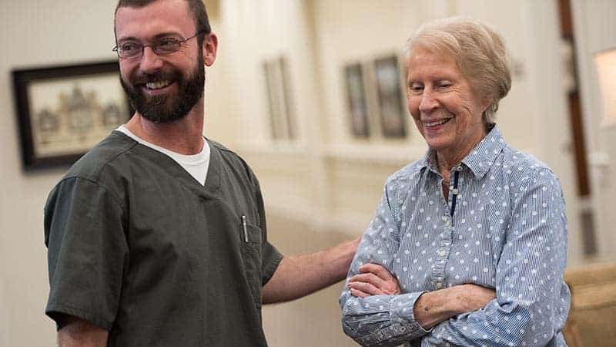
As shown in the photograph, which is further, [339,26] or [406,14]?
[339,26]

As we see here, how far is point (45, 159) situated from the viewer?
5.25 m

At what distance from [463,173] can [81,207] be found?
0.93 meters

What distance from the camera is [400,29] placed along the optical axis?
28.9ft

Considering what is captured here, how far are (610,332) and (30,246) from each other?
3352 mm

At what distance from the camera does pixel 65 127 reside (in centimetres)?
536

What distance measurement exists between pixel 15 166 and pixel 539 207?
383 cm

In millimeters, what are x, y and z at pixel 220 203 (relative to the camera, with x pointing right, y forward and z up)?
(-230, 2402, -78)

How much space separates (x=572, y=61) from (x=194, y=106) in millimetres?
6791

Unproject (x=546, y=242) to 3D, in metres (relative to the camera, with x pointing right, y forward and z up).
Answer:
(0.54, 2.07, -0.16)

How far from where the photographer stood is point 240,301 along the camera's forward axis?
2.39 metres

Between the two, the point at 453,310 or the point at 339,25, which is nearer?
the point at 453,310

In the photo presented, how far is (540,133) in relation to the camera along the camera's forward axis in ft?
21.5

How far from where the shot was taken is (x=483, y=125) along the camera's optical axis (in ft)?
7.52

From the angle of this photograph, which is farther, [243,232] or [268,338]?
[268,338]

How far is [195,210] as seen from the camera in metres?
2.35

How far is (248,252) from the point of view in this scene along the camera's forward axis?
2477mm

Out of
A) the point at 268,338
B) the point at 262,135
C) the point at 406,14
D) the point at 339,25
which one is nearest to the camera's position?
the point at 268,338

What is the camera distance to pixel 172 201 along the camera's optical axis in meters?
2.31

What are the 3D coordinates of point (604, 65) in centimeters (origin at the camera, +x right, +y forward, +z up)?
(112, 346, 41)

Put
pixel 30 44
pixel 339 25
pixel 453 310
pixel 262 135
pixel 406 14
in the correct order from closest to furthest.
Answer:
1. pixel 453 310
2. pixel 30 44
3. pixel 406 14
4. pixel 339 25
5. pixel 262 135

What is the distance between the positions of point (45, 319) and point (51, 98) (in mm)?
1278

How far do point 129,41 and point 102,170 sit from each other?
341 millimetres
